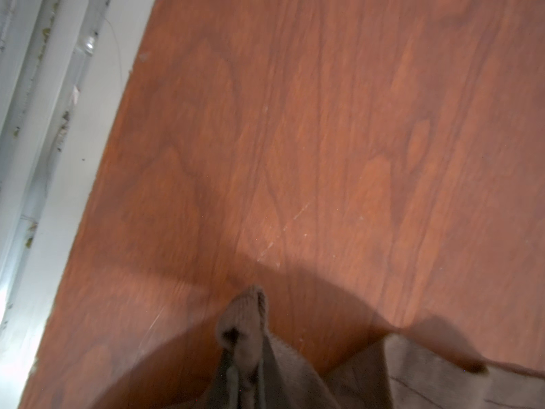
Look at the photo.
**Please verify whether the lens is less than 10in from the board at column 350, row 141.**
Yes

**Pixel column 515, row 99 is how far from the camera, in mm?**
158mm, roughly.

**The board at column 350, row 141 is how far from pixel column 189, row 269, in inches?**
Estimated: 4.1in.

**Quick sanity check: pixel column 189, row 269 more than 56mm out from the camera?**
Yes

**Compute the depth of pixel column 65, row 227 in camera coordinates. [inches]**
Looks like 4.1in.

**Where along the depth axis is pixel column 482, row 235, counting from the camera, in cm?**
I'd estimate 15.9cm.

